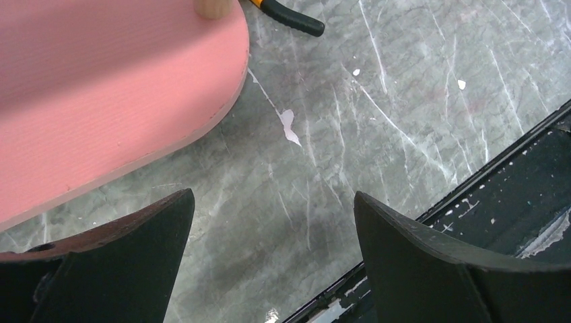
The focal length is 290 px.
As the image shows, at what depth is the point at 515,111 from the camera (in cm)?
28.0

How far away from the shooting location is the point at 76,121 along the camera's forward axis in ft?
0.62

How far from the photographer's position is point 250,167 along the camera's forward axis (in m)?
0.23

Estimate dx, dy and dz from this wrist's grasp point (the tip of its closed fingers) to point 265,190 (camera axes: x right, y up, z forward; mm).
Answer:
(-9, -3, 77)

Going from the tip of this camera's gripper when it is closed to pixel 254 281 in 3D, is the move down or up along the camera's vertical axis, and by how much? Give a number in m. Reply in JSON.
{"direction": "down", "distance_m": 0.068}

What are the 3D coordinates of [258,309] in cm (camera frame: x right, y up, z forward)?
(-1.8, -10.3, 20.5)

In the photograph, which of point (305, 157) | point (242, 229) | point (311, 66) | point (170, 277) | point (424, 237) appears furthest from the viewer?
point (311, 66)

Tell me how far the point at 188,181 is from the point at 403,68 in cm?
21.9

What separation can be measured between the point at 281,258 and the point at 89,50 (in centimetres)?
20.4

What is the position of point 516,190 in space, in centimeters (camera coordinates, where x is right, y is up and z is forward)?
(20.8, -2.4, 25.7)

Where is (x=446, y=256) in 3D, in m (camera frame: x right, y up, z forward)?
(0.040, -0.023, 0.070)

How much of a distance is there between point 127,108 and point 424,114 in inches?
9.63

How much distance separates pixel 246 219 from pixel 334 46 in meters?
0.17

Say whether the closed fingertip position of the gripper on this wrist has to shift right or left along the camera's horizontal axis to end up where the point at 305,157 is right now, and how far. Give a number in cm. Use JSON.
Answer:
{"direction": "right", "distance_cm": 2.3}

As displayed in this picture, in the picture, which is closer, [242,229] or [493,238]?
[242,229]

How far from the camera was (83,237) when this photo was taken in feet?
0.28

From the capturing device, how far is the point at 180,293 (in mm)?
200

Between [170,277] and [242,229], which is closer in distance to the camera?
[170,277]

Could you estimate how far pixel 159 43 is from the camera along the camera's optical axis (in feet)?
0.70

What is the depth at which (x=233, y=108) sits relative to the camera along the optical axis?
0.24 m

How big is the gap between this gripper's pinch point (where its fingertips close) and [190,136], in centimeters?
8.8

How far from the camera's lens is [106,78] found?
200mm

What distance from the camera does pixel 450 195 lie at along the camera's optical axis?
24.8 centimetres

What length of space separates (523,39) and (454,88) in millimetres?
112

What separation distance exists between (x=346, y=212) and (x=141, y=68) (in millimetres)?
187

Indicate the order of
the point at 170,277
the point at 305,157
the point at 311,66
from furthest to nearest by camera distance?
1. the point at 311,66
2. the point at 305,157
3. the point at 170,277
